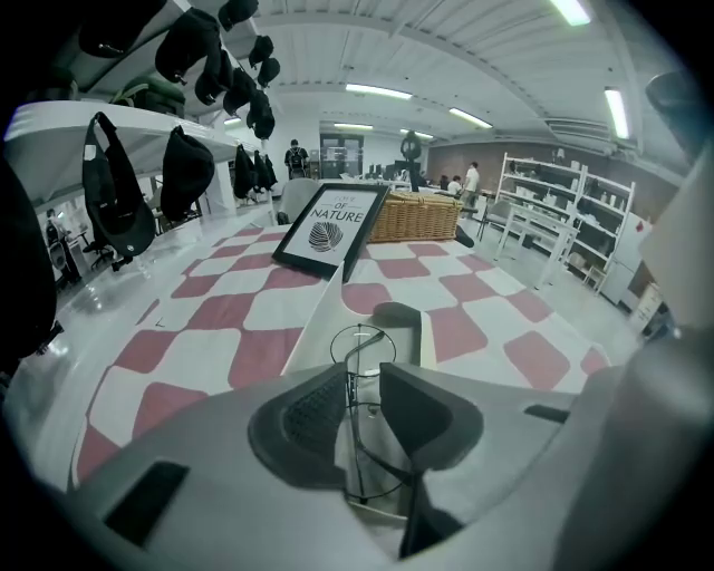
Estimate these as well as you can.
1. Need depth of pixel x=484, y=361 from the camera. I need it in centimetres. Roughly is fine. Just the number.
13
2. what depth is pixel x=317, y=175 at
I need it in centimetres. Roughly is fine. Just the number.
385
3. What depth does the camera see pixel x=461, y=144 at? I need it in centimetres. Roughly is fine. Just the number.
375
